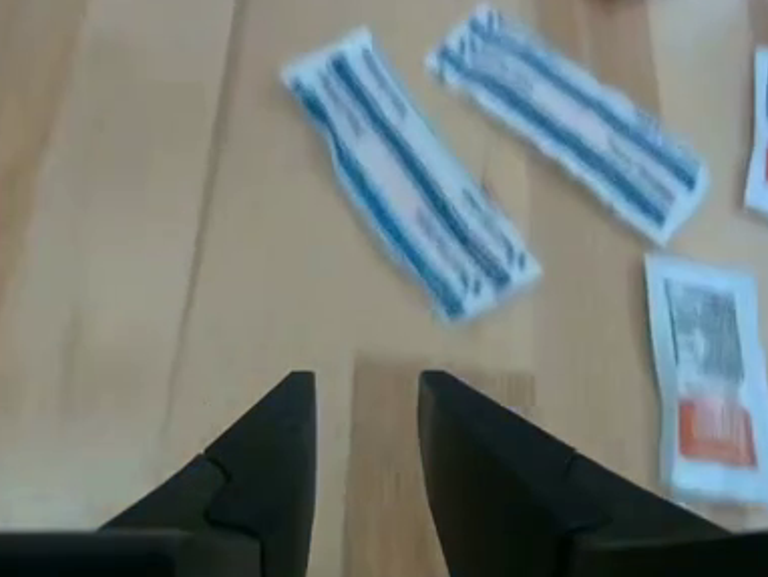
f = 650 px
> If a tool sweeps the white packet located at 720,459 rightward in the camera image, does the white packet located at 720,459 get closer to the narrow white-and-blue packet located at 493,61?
No.
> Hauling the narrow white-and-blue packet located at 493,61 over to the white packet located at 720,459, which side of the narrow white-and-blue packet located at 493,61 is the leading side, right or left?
Right.
